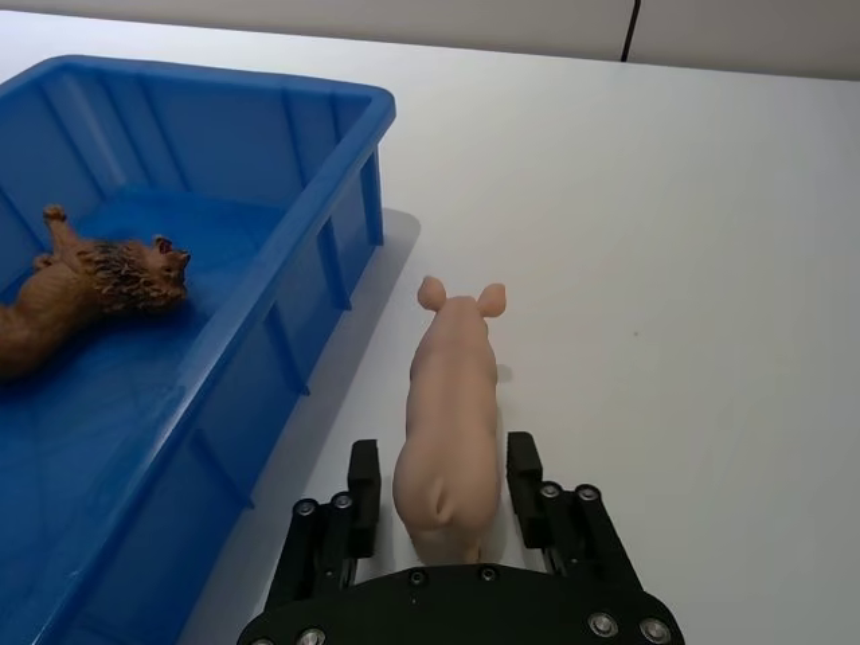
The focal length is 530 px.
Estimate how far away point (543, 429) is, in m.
0.203
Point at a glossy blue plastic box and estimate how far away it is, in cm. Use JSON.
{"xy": [289, 336], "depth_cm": 18.5}
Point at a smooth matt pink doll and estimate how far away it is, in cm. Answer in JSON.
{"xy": [450, 403], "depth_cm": 15.8}
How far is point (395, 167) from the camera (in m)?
0.325
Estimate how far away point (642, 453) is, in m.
0.196
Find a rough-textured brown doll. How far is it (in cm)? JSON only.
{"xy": [79, 289], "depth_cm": 21.4}
